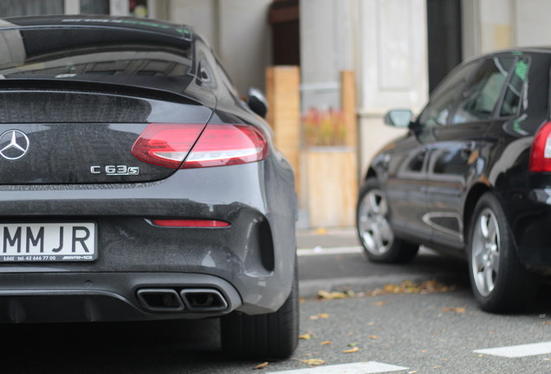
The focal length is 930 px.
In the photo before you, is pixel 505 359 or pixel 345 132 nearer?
pixel 505 359

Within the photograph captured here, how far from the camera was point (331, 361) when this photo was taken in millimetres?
4207

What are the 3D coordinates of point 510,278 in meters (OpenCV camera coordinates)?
(1.31, 0.51, 5.18)

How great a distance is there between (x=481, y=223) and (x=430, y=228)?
914 millimetres

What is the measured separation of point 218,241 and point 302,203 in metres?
7.62

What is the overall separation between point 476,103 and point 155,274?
3.34m

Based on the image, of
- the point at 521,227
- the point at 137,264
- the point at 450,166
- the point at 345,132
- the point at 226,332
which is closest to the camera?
the point at 137,264

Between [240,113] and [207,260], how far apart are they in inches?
27.6

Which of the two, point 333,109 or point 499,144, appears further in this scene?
point 333,109

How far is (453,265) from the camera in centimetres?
740

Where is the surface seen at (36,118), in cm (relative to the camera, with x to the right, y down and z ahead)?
(-87, -25, 339)

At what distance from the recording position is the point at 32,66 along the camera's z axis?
3754mm

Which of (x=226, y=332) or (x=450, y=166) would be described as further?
(x=450, y=166)

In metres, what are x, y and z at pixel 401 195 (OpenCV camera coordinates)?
(0.93, 0.06, 6.93)

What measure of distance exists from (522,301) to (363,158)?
6.76 meters

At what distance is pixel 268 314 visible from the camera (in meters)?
4.08

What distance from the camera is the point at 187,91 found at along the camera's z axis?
11.9 feet

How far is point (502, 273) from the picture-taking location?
520cm

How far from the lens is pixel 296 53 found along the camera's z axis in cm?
1577

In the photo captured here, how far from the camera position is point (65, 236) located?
3.36m

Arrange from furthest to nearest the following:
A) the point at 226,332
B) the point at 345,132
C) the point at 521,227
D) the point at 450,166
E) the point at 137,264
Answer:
1. the point at 345,132
2. the point at 450,166
3. the point at 521,227
4. the point at 226,332
5. the point at 137,264

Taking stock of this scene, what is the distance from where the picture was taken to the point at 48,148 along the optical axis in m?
3.37

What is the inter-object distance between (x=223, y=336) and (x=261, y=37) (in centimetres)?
1197
